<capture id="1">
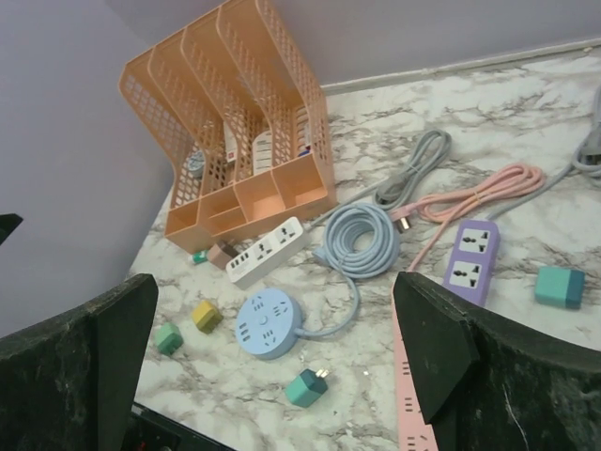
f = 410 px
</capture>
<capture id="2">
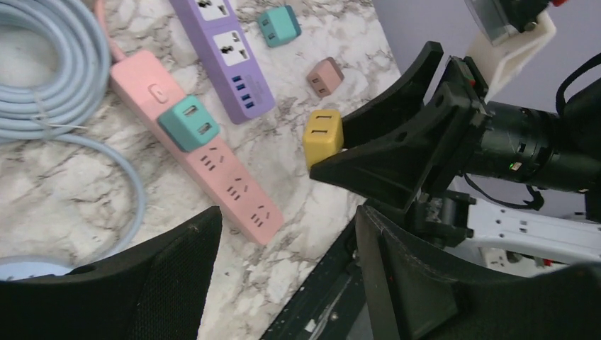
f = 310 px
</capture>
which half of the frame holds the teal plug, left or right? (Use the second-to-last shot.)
right

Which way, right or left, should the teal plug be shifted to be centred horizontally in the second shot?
right

